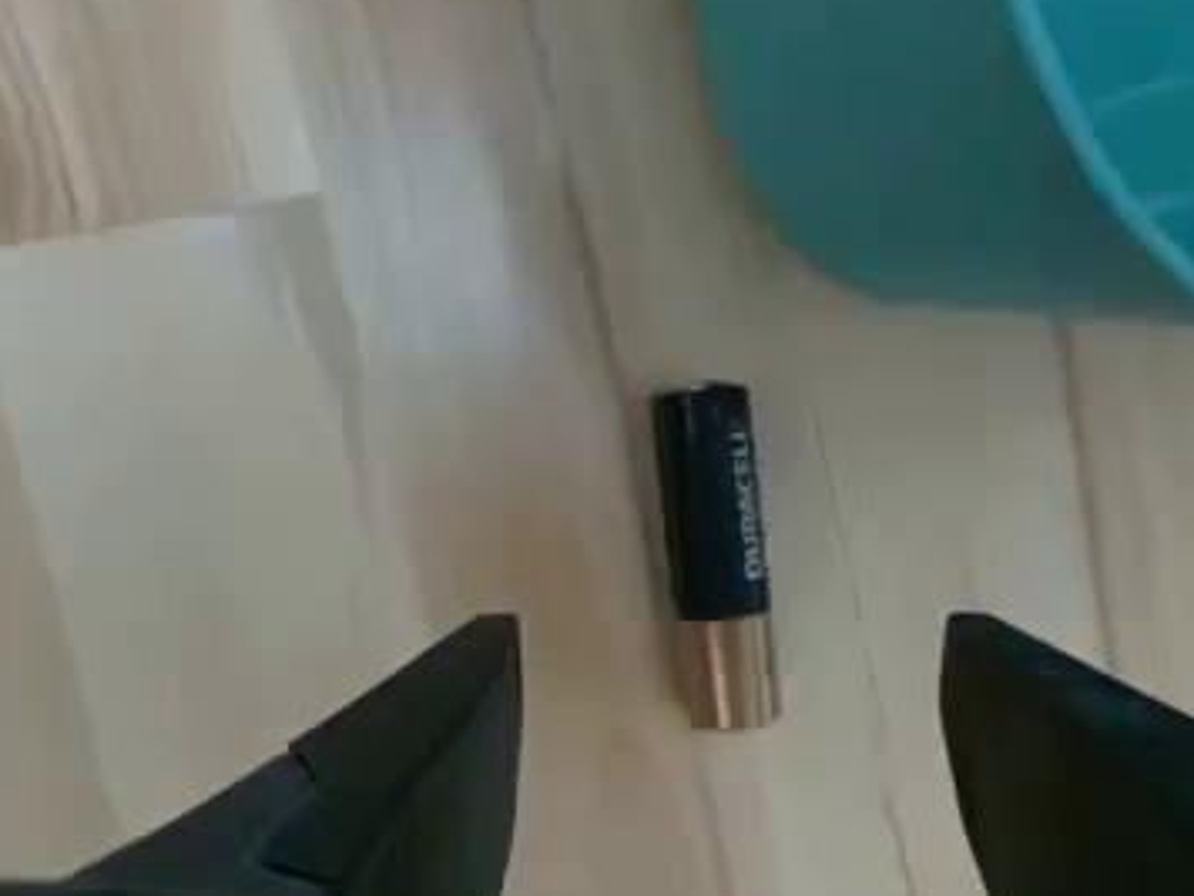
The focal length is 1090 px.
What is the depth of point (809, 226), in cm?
14.5
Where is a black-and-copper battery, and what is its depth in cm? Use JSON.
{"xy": [702, 411], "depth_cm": 15.0}
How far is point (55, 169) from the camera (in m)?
0.13
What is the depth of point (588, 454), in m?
0.15
